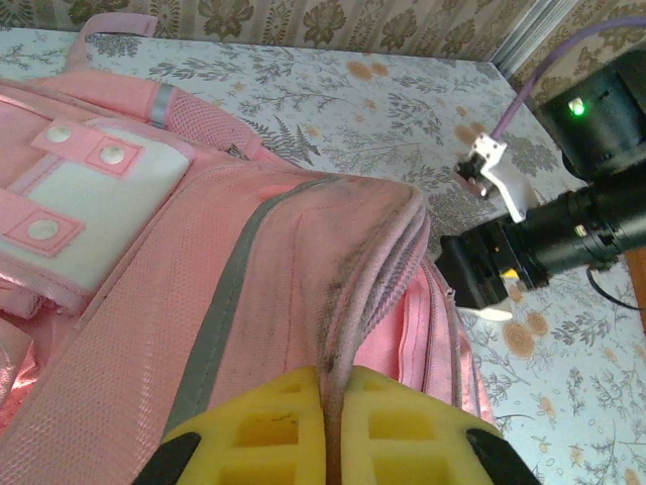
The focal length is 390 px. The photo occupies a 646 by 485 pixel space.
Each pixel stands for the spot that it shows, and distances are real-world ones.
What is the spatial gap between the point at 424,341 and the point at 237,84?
1.181 ft

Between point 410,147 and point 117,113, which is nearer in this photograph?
point 117,113

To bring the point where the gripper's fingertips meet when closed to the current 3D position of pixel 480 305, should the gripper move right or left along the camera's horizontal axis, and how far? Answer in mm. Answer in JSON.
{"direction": "right", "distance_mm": 123}

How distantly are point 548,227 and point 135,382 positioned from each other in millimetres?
294

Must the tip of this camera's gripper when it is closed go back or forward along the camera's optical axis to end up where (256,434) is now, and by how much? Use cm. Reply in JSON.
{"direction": "back", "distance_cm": 2.4}

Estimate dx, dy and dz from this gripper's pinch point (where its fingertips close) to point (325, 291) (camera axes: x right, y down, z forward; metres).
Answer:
(-0.002, -0.022, 0.005)

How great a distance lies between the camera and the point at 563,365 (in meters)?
0.419

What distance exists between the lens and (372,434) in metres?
0.068

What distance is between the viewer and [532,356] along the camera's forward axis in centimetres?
40.9

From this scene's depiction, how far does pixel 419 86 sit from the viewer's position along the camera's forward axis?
0.596 metres

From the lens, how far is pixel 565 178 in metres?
0.625

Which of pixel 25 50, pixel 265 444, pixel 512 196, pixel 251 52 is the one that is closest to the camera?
pixel 265 444

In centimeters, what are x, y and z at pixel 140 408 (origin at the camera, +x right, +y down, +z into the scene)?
(-7.9, 7.0, 16.5)

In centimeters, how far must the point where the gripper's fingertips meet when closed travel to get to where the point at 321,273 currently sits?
3.0

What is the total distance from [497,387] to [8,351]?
1.228 ft

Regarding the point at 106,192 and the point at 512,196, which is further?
the point at 512,196

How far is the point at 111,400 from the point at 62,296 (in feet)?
0.200

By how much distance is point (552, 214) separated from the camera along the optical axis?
30.1 cm

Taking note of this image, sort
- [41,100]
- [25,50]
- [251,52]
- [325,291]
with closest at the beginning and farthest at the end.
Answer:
[325,291]
[41,100]
[25,50]
[251,52]

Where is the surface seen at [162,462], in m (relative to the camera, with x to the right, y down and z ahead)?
(-0.024, 0.032, 0.057)

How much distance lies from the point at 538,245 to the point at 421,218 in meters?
0.239

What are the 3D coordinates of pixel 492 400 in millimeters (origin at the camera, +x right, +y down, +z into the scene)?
(154, 146, 362)

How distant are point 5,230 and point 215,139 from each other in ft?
0.527

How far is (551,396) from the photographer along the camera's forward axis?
391 millimetres

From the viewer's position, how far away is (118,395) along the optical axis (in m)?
0.167

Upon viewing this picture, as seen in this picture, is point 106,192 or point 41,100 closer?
point 106,192

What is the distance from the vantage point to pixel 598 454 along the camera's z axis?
37.6 centimetres
